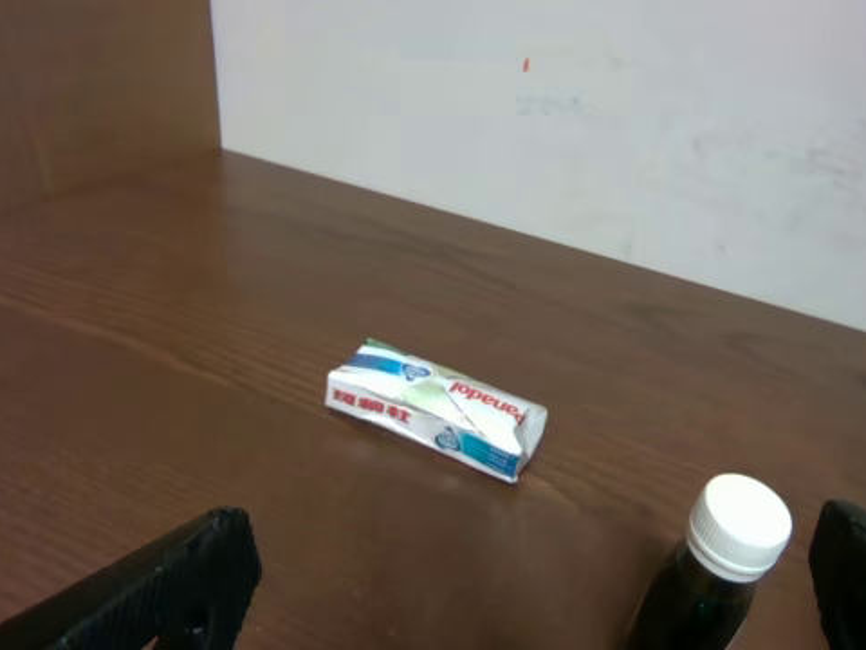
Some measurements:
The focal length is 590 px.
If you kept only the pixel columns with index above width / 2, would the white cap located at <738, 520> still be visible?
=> yes
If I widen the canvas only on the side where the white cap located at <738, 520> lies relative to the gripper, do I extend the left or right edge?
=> right
